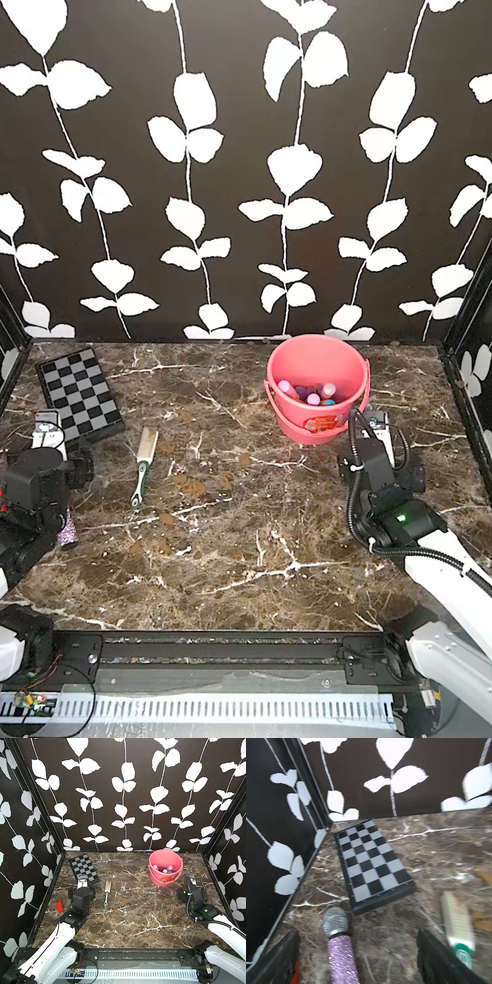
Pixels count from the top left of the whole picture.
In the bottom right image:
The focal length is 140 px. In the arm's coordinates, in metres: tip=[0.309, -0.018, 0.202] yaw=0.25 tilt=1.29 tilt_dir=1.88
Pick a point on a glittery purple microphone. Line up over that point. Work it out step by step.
Glittery purple microphone: pixel (340, 946)
Going straight down, the gripper lands at: (381, 979)
Gap right in the picture ≈ -0.060 m
Gap up in the picture ≈ 0.037 m
Picture right, in the arm's axes = (cos(yaw), sin(yaw)) = (cos(0.25), sin(0.25)) = (0.969, 0.247)
Picture up, in the arm's axes = (-sin(yaw), cos(yaw)) = (-0.247, 0.969)
Move = gap right × picture right + gap up × picture up = -0.060 × (0.969, 0.247) + 0.037 × (-0.247, 0.969) = (-0.067, 0.021) m
Target = tip + move = (0.309, -0.018) + (-0.067, 0.021) = (0.242, 0.003) m
Length of the move = √((-0.067)² + 0.021²) = 0.070 m
Already lined up (within 0.02 m)? 0.070 ≥ 0.02, so no
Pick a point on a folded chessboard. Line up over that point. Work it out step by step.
Folded chessboard: pixel (371, 863)
Going straight down, the gripper lands at: (381, 979)
Gap right in the picture ≈ 0.006 m (measured in the arm's xy plane; from this camera angle, the point appears left of the landing spot)
Gap up in the picture ≈ 0.206 m
Picture right, in the arm's axes = (cos(yaw), sin(yaw)) = (cos(0.25), sin(0.25)) = (0.969, 0.247)
Picture up, in the arm's axes = (-sin(yaw), cos(yaw)) = (-0.247, 0.969)
Move = gap right × picture right + gap up × picture up = 0.006 × (0.969, 0.247) + 0.206 × (-0.247, 0.969) = (-0.045, 0.201) m
Target = tip + move = (0.309, -0.018) + (-0.045, 0.201) = (0.264, 0.183) m
Length of the move = √((-0.045)² + 0.201²) = 0.206 m
Already lined up (within 0.02 m)? 0.206 ≥ 0.02, so no
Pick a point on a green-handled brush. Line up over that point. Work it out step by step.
Green-handled brush: pixel (457, 923)
Going straight down, the gripper lands at: (381, 979)
Gap right in the picture ≈ 0.133 m
Gap up in the picture ≈ 0.058 m
Picture right, in the arm's axes = (cos(yaw), sin(yaw)) = (cos(0.25), sin(0.25)) = (0.969, 0.247)
Picture up, in the arm's axes = (-sin(yaw), cos(yaw)) = (-0.247, 0.969)
Move = gap right × picture right + gap up × picture up = 0.133 × (0.969, 0.247) + 0.058 × (-0.247, 0.969) = (0.115, 0.089) m
Target = tip + move = (0.309, -0.018) + (0.115, 0.089) = (0.424, 0.071) m
Length of the move = √(0.115² + 0.089²) = 0.145 m
Already lined up (within 0.02 m)? 0.145 ≥ 0.02, so no
